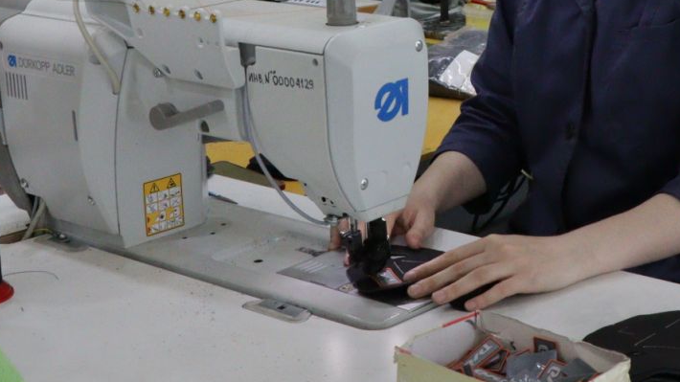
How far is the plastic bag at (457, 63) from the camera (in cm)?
231.4
